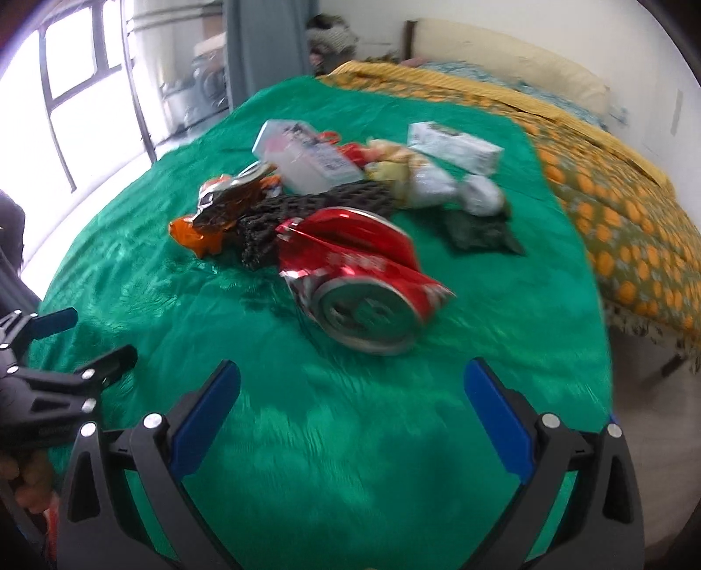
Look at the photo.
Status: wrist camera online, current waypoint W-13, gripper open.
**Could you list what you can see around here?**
I can see a crushed red can, a clear plastic container, crumpled wrappers, a black textured item, a small white box, a green cloth, and a bed with a patterned cover.

**camera to pixel (511, 207) distance pls**
It's 0.245 m away.

**How far away from the viewer does the slick green cloth @ (394, 438) sit?**
That's 0.114 m.

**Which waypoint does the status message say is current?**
The current waypoint is W-13.

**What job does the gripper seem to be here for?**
Picking up or sorting trash

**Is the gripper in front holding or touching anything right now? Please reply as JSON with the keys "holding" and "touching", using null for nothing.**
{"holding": null, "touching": null}

**Figure out whether pixel (257, 463) or pixel (315, 384) is nearer the camera.**
The closer one is pixel (257, 463).

